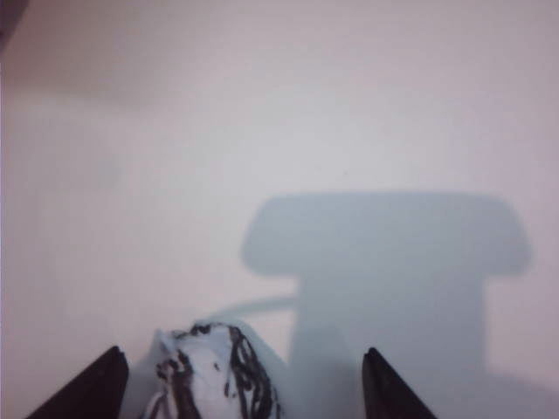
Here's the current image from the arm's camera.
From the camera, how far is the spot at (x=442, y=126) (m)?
Roughly 0.131 m.
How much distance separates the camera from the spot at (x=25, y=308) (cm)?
Roughly 13.1 cm.
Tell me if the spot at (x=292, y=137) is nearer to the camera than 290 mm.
Yes.
